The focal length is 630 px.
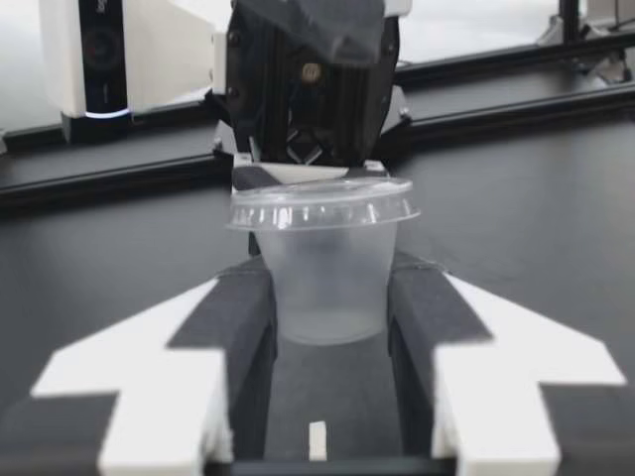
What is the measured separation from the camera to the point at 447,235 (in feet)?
1.537

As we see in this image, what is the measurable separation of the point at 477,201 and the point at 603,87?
21.4cm

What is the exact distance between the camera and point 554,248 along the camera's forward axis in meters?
0.435

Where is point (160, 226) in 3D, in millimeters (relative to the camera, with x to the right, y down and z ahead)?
(-154, -7, 553)

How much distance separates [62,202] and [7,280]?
127 millimetres

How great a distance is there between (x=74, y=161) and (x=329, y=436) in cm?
51.6

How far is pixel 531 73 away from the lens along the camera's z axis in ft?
2.304

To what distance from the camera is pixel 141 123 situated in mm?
773

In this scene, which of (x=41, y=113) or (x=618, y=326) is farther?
(x=41, y=113)

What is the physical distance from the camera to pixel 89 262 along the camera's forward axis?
52.4 cm

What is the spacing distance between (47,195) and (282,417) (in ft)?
1.329

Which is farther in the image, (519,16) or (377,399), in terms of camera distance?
(519,16)

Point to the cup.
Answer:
[322,269]

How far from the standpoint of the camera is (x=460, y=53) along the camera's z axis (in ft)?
2.751

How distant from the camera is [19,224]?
0.604 m

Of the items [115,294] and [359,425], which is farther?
[115,294]

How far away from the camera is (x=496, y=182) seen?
20.49 inches

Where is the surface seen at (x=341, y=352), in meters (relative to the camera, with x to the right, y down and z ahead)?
(0.003, 0.072, 0.386)
